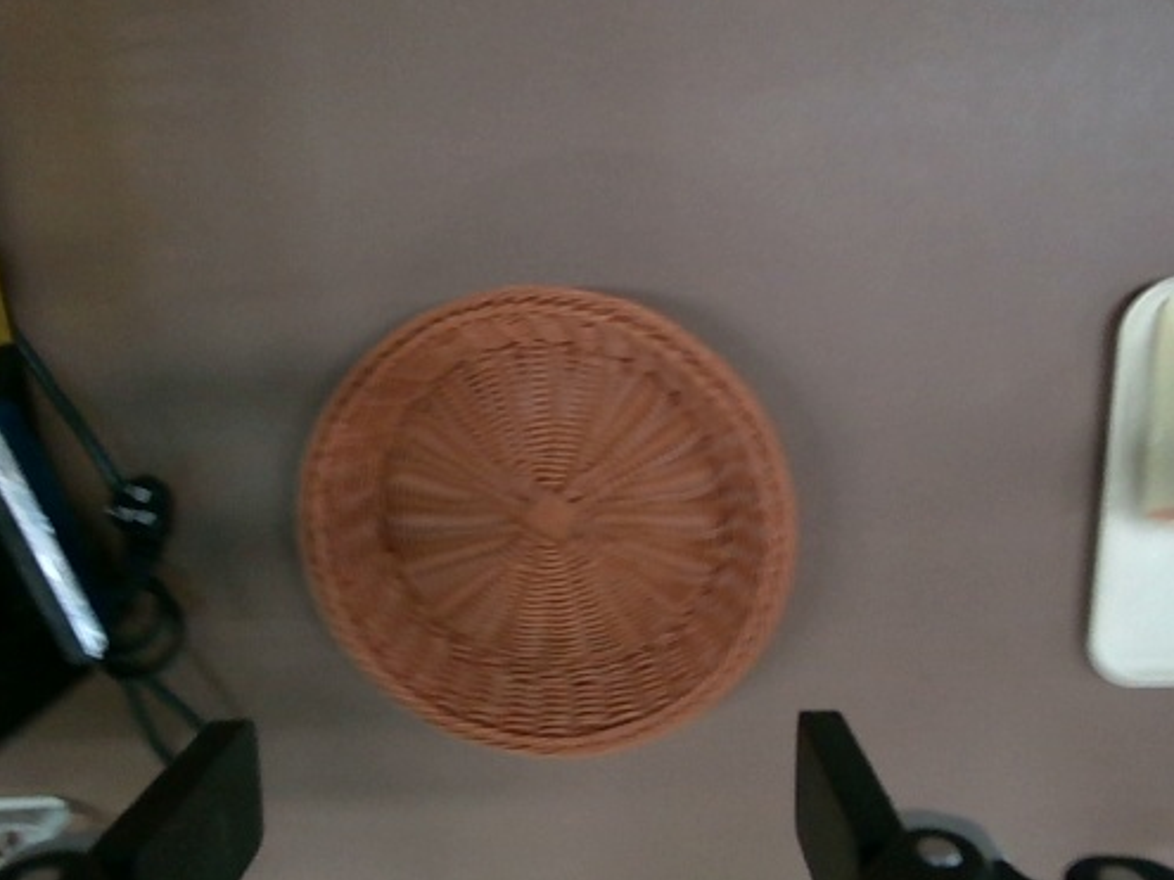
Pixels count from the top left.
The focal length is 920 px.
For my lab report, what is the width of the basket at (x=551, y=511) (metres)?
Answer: Probably around 0.290m.
